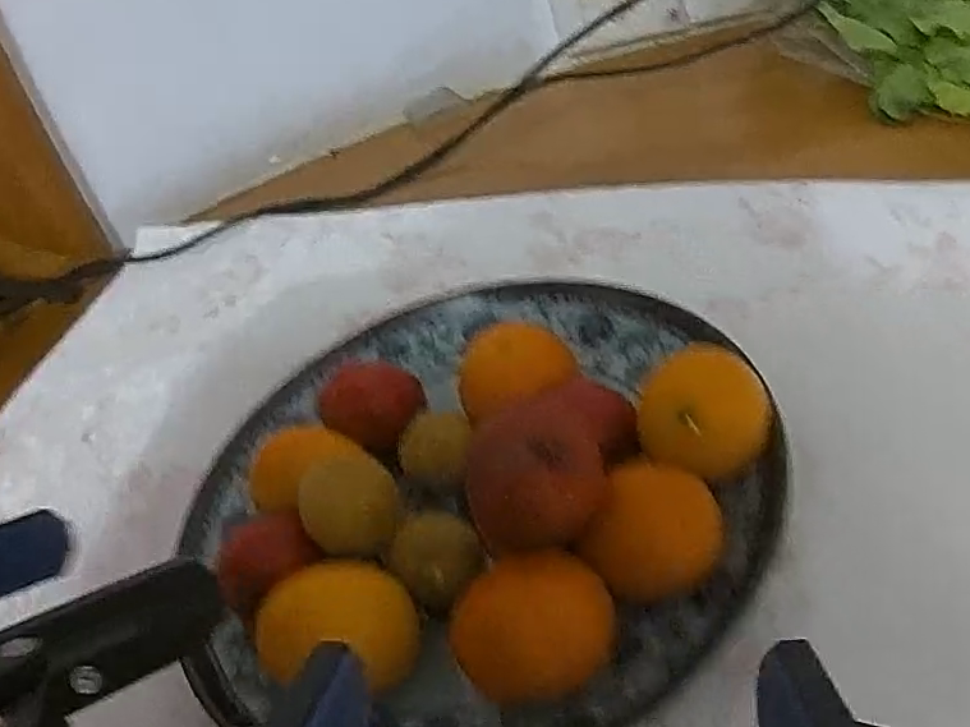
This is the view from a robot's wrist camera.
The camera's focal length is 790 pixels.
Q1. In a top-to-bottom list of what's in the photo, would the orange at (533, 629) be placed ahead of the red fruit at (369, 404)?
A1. no

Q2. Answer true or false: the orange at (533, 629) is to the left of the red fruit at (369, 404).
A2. false

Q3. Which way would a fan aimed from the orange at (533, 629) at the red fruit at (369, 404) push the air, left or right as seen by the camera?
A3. left

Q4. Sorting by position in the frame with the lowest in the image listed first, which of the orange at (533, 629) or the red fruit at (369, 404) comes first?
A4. the orange

